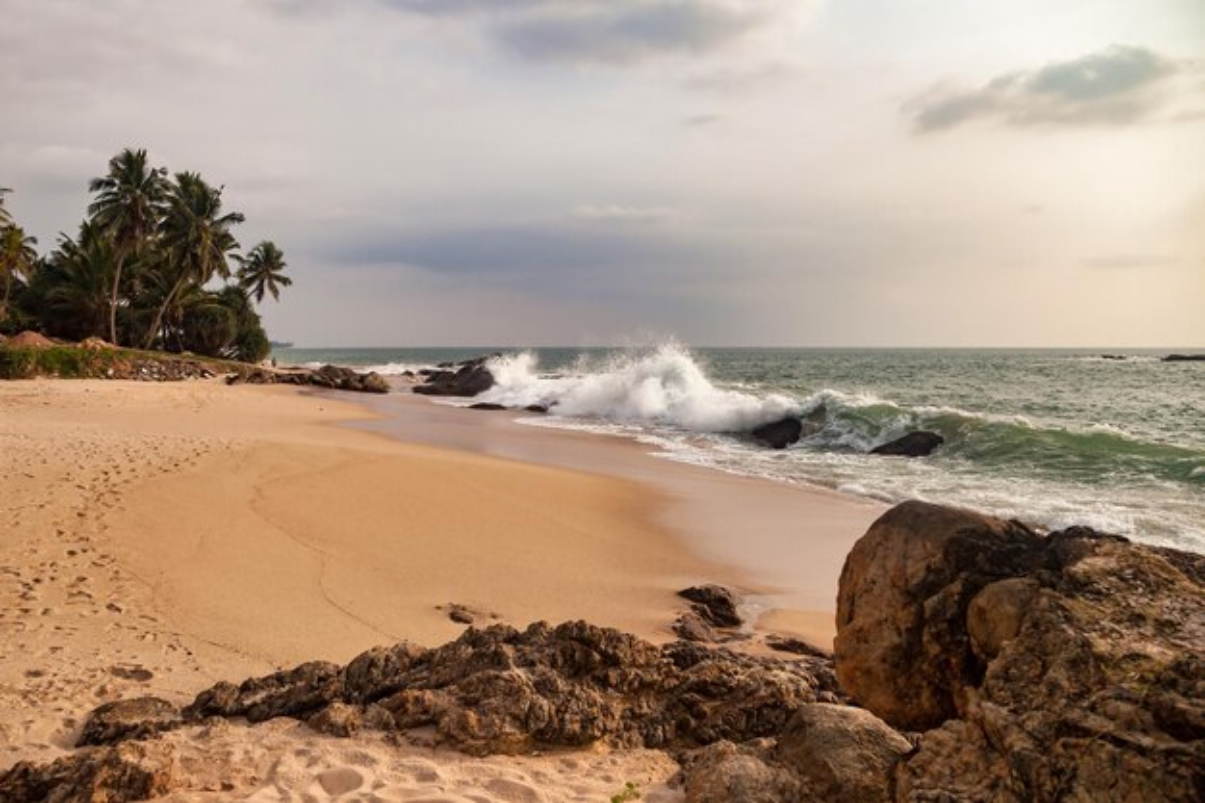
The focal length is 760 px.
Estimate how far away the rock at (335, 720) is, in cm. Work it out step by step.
Edges: (311, 715), (361, 728)
Actual size: about 31.9 cm
Size in the image = sqrt((361 - 311)^2 + (728 - 715)^2) = 52 px
Depth = focal length * actual size / size in the image = 760 * 31.9 / 52 = 466.2 cm
